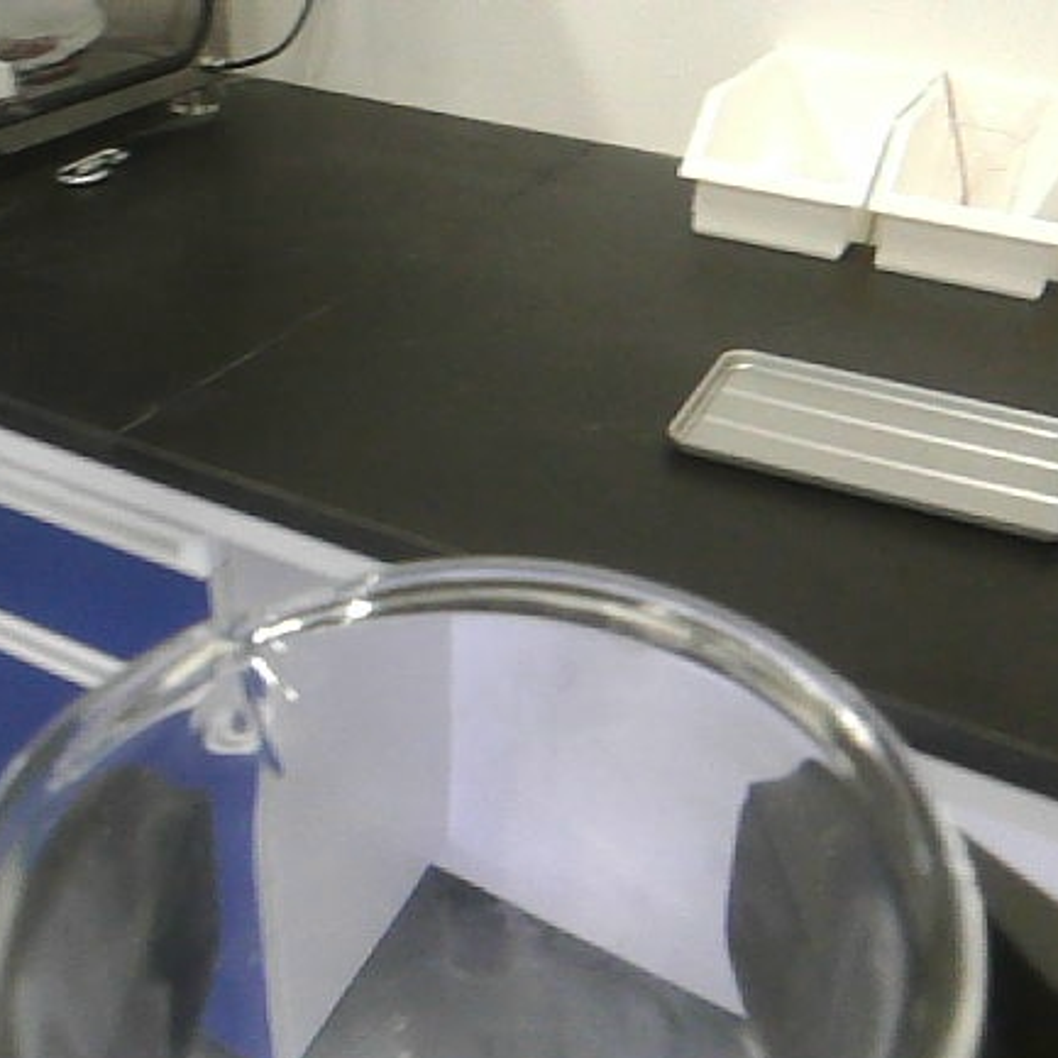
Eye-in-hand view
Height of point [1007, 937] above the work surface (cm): 30.2
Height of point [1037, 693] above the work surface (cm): 0.0
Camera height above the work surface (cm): 37.7
